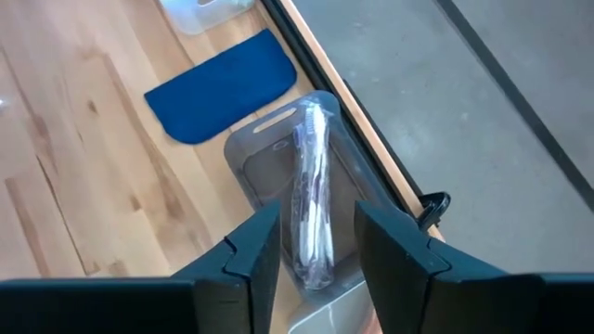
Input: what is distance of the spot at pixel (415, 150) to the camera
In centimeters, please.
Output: 129.2 centimeters.
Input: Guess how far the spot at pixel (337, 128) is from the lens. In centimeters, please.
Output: 35.6 centimeters.
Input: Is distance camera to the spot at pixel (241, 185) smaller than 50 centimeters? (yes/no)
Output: Yes.
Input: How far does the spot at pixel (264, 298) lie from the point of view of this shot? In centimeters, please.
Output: 7.4 centimeters.
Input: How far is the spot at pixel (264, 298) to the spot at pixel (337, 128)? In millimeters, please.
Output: 297 millimeters.
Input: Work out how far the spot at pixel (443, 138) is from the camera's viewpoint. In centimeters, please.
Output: 131.6 centimeters.
